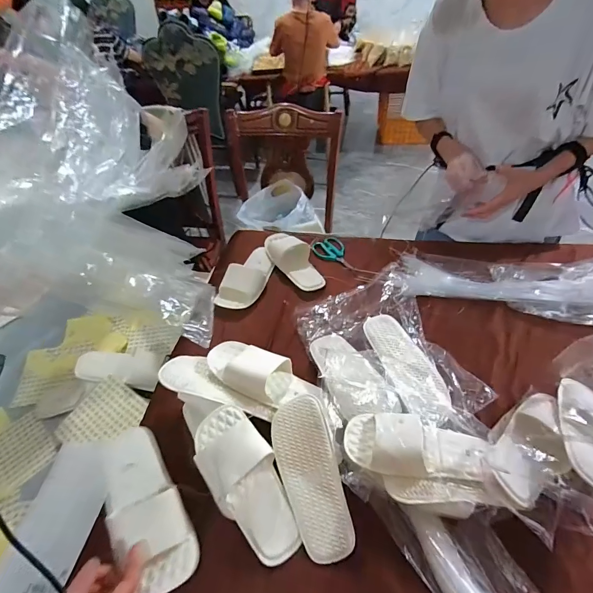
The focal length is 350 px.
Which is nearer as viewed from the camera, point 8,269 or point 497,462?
point 8,269

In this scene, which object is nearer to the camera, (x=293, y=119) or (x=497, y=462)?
(x=497, y=462)

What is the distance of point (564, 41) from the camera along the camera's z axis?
2.060ft

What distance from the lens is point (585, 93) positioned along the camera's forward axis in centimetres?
66.4

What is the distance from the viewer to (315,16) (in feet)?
6.791

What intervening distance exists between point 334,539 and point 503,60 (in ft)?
3.119

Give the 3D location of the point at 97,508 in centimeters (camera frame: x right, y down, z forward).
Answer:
(-33.5, 35.7, 58.1)

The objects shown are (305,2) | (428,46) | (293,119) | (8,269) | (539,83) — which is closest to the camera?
(8,269)

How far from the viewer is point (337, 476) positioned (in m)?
0.535

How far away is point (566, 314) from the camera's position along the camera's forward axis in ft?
2.476

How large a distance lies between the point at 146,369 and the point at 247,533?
453 mm

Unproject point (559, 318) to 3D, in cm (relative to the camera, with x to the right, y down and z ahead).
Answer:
(57.9, 4.8, 76.1)

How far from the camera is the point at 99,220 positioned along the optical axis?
1.232 ft

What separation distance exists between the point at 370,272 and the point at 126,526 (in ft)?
2.342

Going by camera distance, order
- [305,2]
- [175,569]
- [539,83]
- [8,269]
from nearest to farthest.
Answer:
[8,269]
[175,569]
[539,83]
[305,2]

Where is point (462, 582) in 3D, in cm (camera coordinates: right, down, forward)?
(22.3, 38.4, 46.4)

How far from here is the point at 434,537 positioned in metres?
0.502

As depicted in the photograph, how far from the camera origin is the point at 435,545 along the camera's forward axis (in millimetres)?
495

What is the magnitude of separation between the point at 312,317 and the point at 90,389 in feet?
1.766

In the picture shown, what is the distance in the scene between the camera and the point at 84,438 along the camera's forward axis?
720 millimetres

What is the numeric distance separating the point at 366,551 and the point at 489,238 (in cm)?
80.3

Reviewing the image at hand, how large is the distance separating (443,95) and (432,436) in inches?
31.44

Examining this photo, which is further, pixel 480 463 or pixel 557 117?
pixel 557 117
